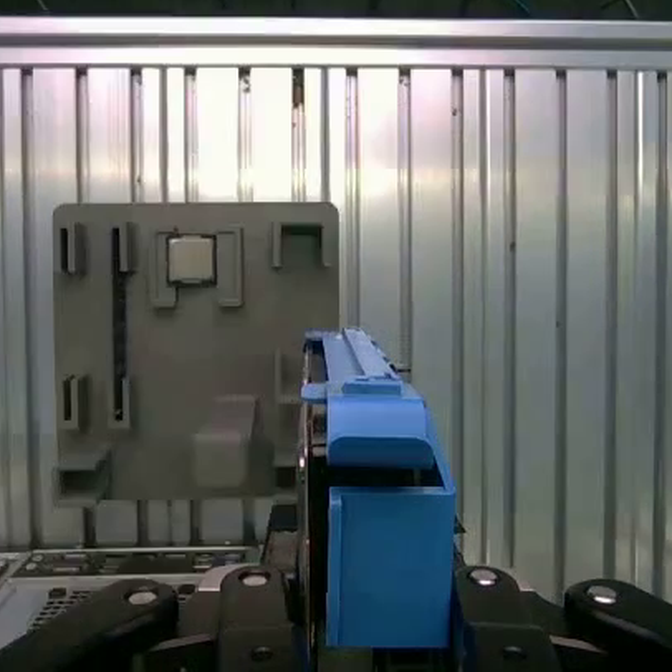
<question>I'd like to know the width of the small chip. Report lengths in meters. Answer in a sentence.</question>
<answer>To grasp the small chip, the gripper must open about 0.033 metres.</answer>
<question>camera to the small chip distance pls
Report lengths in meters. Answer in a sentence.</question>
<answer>The camera is separated from the small chip by 0.471 metres.</answer>
